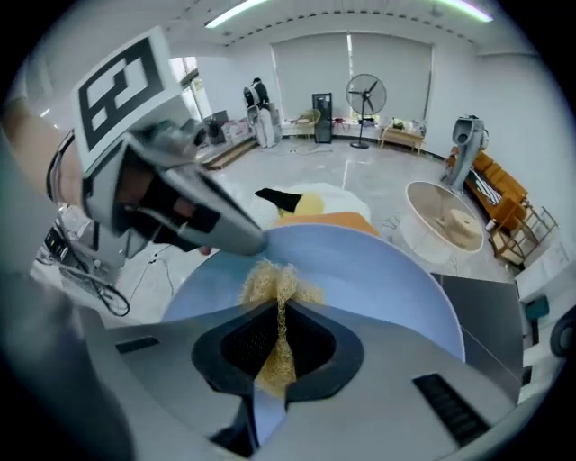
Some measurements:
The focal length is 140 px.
- How far does point column 408, row 252 lie from the point of view of this shot?
(A) 69 centimeters (B) 149 centimeters (C) 32 centimeters (D) 15 centimeters
- A
- Point column 243, row 203 and point column 283, row 144: distance?
(A) 207 centimeters (B) 313 centimeters (C) 474 centimeters
- A
- Range to point column 348, row 198?
(A) 96 centimeters (B) 392 centimeters (C) 194 centimeters
- A
- Measure point column 220, row 163 to point column 348, row 198, straight line.
(A) 803 centimeters (B) 1430 centimeters (C) 253 centimeters (D) 451 centimeters
- C
- Tell me: point column 243, row 203 or point column 220, row 163, which is nearer the camera?
(A) point column 243, row 203 (B) point column 220, row 163
- A
- how far away is point column 343, row 141 from the camera in this shot
(A) 244 centimeters (B) 135 centimeters
- A
- Tell me the distance from the viewpoint to point column 283, row 144.
(A) 155 centimeters (B) 89 centimeters (C) 50 centimeters (D) 273 centimeters
- D
